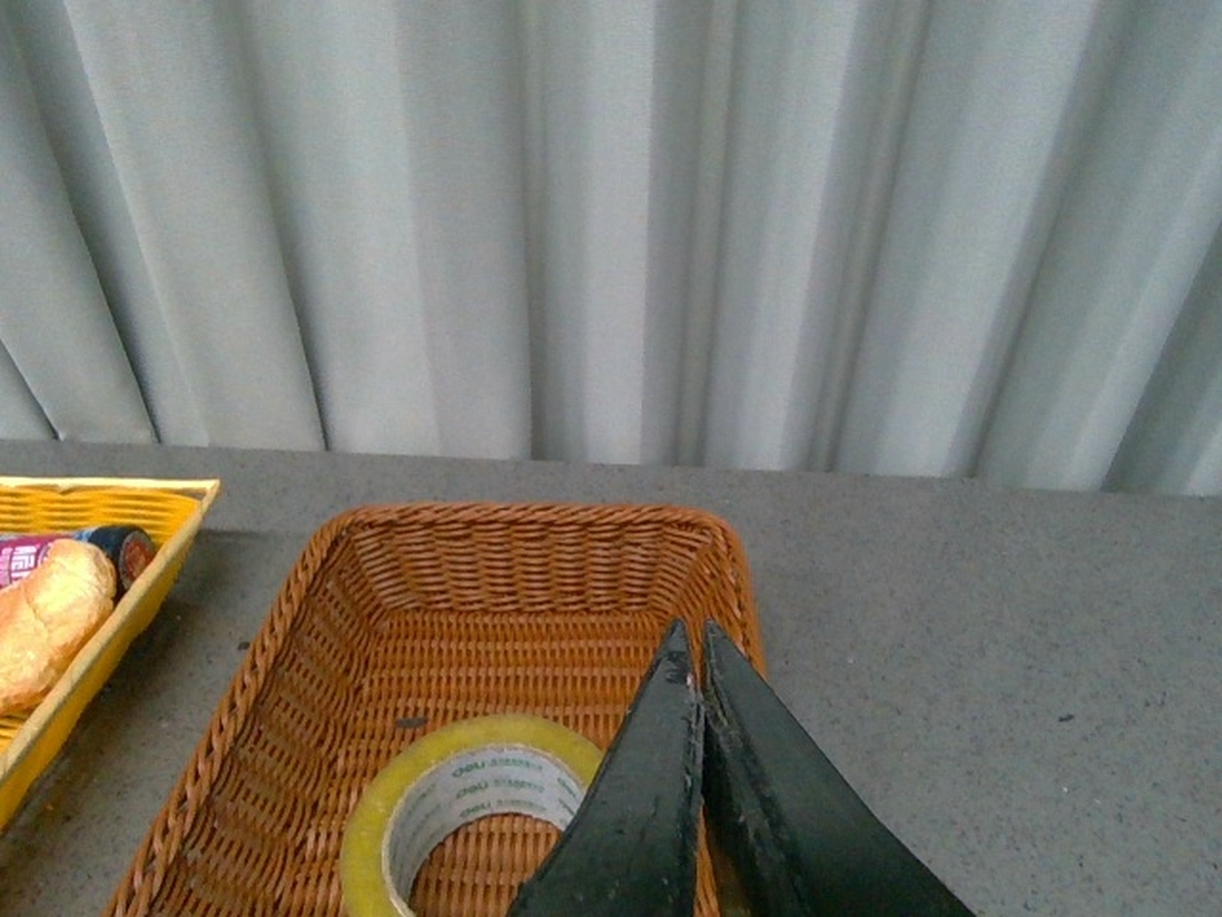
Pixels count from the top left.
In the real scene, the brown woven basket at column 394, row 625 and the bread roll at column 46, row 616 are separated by 17.2 cm, point to point.
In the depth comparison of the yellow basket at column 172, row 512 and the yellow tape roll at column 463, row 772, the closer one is the yellow tape roll.
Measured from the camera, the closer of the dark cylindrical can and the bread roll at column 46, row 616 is the bread roll.
